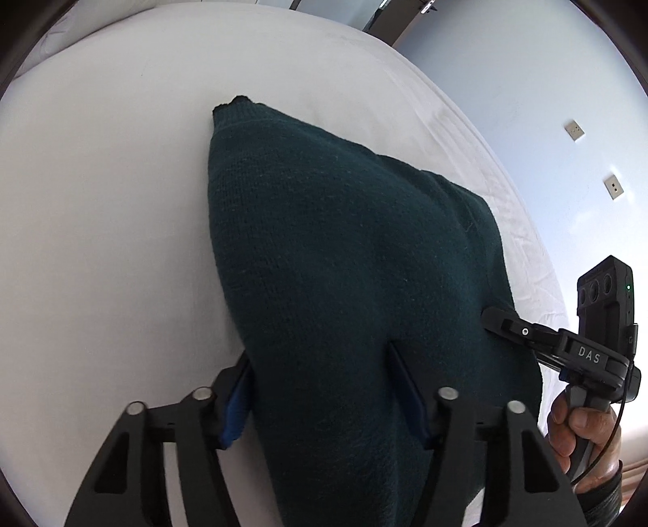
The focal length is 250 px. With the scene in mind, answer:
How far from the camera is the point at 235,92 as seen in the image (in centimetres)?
17.9

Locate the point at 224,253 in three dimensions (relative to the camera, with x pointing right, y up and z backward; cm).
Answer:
(-4.2, 1.1, -9.8)

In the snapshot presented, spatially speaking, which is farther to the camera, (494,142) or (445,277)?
(494,142)

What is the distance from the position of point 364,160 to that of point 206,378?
15.3 centimetres

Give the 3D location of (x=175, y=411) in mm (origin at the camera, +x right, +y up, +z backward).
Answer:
(-50, -44, -63)

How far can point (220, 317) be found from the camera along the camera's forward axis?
115 mm

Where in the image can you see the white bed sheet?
(101, 202)

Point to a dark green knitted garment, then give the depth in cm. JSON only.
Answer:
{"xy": [344, 251], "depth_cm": 10.9}

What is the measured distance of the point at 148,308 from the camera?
0.332ft

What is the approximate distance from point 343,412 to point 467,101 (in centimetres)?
165.8

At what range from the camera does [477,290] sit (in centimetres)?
14.5

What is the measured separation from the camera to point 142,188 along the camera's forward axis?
0.119 metres

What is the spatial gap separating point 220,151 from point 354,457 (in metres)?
0.163

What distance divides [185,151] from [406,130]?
0.260 metres

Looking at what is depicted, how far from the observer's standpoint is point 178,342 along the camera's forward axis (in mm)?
102

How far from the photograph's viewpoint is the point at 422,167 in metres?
0.238

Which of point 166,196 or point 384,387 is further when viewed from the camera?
point 166,196

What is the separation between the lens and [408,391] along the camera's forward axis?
78mm
